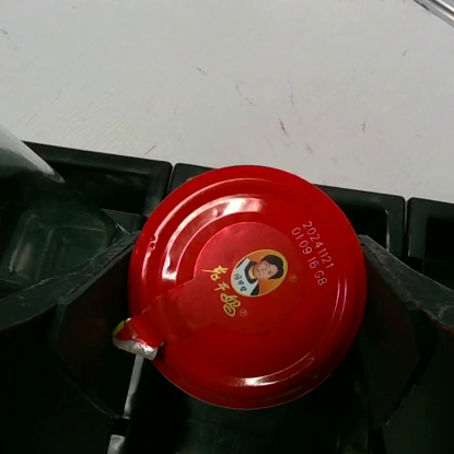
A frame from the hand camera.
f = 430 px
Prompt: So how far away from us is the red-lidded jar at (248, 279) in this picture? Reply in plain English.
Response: 11.1 cm.

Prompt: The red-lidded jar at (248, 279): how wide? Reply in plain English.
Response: Looks like 6.3 cm.

